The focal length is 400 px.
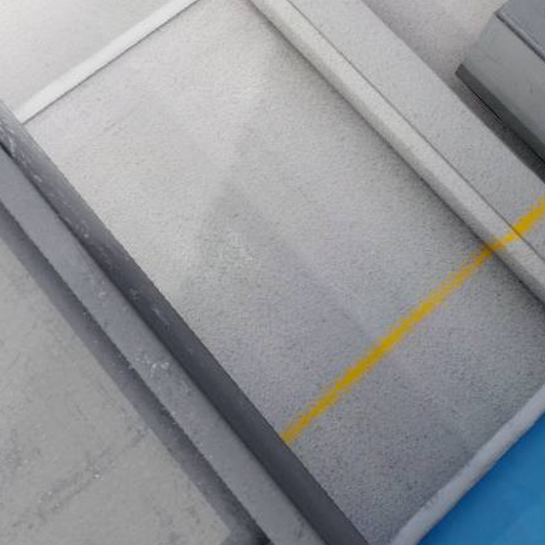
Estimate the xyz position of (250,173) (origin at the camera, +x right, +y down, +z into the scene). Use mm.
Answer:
(-153, -733, 2963)

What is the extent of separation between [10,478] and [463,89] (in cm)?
351

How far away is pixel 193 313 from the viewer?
9.17ft

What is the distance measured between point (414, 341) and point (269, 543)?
7.56 ft

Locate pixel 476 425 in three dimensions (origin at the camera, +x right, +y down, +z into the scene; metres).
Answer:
(1.38, 1.03, 2.61)

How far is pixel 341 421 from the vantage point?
2645mm

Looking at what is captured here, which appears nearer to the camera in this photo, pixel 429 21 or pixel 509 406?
pixel 509 406

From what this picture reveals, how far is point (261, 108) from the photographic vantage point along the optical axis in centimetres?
305

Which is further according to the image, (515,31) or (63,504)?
(515,31)

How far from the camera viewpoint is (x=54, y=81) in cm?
313

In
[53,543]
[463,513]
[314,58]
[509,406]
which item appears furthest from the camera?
[314,58]

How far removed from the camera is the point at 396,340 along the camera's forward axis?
2.73 metres

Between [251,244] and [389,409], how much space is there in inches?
58.0

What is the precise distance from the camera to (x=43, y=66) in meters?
3.15

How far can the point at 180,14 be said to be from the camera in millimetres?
3206

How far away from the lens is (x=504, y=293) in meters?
2.76

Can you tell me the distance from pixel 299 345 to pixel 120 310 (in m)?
2.17

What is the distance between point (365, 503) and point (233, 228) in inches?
80.3

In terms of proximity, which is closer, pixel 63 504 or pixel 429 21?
pixel 63 504

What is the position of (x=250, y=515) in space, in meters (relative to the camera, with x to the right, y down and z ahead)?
(-0.03, 0.37, 0.61)

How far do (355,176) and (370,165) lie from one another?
0.15 m

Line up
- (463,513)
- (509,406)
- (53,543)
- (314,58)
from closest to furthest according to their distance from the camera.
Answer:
(53,543)
(463,513)
(509,406)
(314,58)

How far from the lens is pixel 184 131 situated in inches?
119
